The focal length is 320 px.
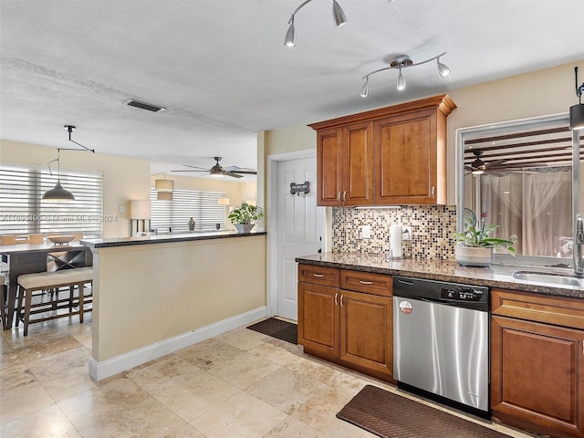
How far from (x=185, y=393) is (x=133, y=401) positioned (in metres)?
0.36

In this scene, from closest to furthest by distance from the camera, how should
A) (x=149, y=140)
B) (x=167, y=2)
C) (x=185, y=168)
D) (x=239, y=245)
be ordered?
1. (x=167, y=2)
2. (x=239, y=245)
3. (x=149, y=140)
4. (x=185, y=168)

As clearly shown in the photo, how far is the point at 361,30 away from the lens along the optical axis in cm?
196

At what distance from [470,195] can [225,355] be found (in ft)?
8.95

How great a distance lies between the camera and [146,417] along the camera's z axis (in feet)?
7.02

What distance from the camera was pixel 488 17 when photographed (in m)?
1.82

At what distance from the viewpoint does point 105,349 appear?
268 cm

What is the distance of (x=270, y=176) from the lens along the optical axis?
4230 millimetres

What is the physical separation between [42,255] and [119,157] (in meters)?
2.68

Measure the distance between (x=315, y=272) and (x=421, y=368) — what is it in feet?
3.69

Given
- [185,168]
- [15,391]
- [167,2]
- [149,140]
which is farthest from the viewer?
[185,168]

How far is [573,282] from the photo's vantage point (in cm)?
212

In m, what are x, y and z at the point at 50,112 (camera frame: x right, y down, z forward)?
(-2.65, -1.17, 3.47)

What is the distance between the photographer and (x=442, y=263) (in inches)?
109

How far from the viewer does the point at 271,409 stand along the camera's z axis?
7.33 ft

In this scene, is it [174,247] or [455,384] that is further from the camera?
[174,247]

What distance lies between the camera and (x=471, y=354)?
2109 millimetres

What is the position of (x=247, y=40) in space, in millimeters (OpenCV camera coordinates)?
(-291, -1171, 2078)

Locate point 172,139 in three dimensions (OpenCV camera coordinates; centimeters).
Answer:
(-178, -119, 471)

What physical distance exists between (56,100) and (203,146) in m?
2.23

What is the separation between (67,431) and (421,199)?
9.88 ft

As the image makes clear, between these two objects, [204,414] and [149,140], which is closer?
[204,414]

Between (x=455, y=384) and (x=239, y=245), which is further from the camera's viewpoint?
(x=239, y=245)
